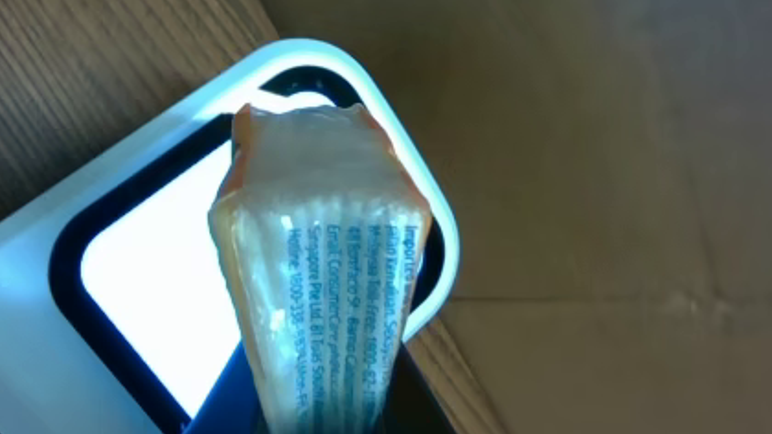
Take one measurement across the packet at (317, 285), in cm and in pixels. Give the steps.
Real size ≈ 2.0 cm
Edges: (228, 285), (412, 285)
Size in the image = 412 - 228 = 184 px
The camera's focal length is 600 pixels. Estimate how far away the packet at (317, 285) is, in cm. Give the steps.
Depth = focal length × real size / size in the image = 600 × 2.0 / 184 = 6.5 cm
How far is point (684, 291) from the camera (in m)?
0.20
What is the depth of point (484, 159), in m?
0.23
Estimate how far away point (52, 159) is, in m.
0.19
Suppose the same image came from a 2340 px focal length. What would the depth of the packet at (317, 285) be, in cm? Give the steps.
Depth = focal length × real size / size in the image = 2340 × 2.0 / 184 = 25.4 cm
